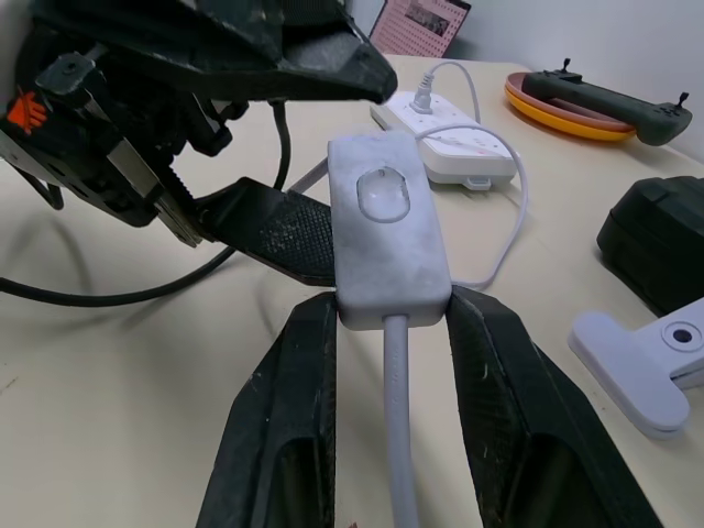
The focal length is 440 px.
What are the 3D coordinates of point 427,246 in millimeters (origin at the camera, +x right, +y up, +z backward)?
(19, 4, -101)

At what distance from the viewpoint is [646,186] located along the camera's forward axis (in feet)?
1.01

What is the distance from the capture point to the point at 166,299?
0.767 feet

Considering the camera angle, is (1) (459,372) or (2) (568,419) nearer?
(2) (568,419)

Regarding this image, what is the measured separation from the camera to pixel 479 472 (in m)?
0.07

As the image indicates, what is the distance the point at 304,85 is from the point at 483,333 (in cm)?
6.2

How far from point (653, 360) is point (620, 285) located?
3.80 inches

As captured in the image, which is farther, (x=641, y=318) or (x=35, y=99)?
(x=641, y=318)

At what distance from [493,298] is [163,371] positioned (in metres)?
0.17

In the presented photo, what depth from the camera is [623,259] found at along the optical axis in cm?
31.8

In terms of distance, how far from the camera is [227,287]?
24.7cm

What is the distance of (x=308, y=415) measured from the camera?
0.204 feet

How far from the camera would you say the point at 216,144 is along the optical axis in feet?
0.52

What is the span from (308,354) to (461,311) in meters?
0.03

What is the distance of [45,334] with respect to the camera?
0.671ft

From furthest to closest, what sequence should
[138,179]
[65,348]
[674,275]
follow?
[674,275]
[65,348]
[138,179]

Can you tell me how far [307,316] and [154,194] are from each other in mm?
79

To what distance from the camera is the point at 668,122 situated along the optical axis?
0.52 metres

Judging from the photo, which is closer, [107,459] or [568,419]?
[568,419]

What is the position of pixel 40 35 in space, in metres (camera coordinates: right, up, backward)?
(-0.073, 0.055, -0.103)

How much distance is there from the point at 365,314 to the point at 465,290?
0.077 feet

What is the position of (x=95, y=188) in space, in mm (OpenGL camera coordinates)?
(-70, 21, -120)

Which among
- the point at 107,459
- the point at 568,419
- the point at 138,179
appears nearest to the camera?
the point at 568,419
